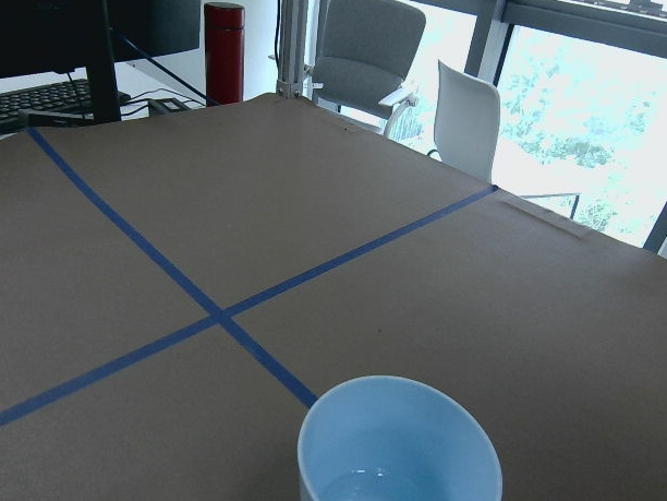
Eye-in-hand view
Question: Which is nearer to us in this shot, the surface at (x=263, y=132) or the surface at (x=60, y=473)? Answer in JSON.
Answer: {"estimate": "surface at (x=60, y=473)"}

Question: Which is nearer to us in this shot, the surface at (x=455, y=212) or the surface at (x=567, y=460)? Answer in JSON.
Answer: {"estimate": "surface at (x=567, y=460)"}

Question: Which is nearer to us in this shot, the surface at (x=232, y=461) or the surface at (x=476, y=334)? Answer in JSON.
Answer: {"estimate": "surface at (x=232, y=461)"}

